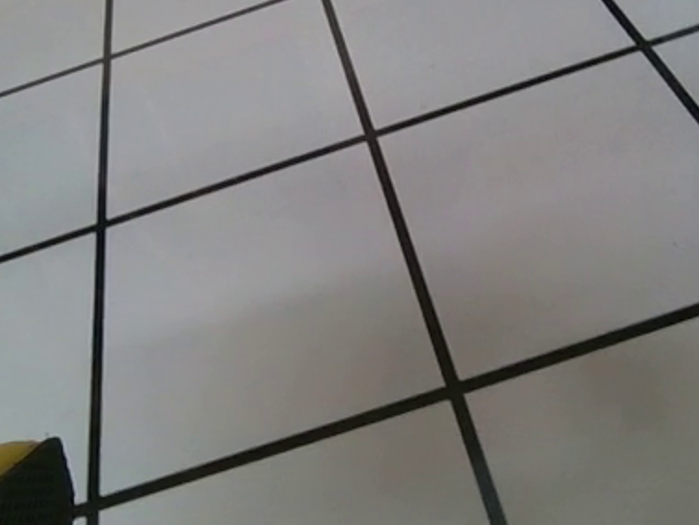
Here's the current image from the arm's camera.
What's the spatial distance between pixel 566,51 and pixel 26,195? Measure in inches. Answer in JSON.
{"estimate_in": 8.1}
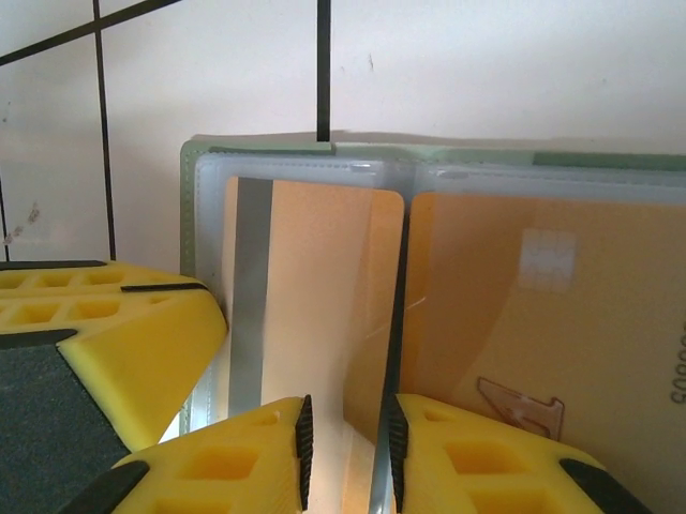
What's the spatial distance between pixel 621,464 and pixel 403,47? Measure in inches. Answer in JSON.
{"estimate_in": 3.5}
